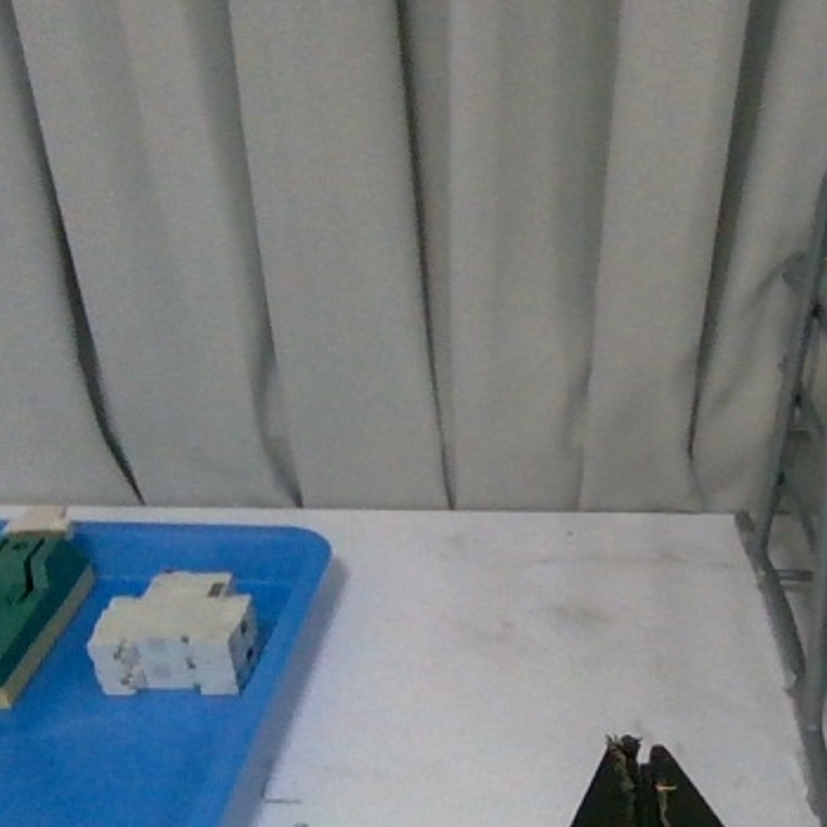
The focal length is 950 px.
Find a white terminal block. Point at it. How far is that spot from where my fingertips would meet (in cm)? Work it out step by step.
Where the fingertips would meet: at (620, 744), depth ~ 10.2 cm
White terminal block: at (190, 636), depth ~ 49.5 cm
Forward = object depth - fingertip depth = 49.5 - 10.2 = 39.3 cm
Right of the fingertips ~ -19.2 cm
Down from the fingertips ~ 2.7 cm
Distance = sqrt(forward**2 + right**2 + down**2) = sqrt(39.3**2 + (-19.2)**2 + 2.7**2) = 43.8 cm
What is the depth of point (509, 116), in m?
0.515
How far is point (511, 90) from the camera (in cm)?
50.8
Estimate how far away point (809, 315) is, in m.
0.499
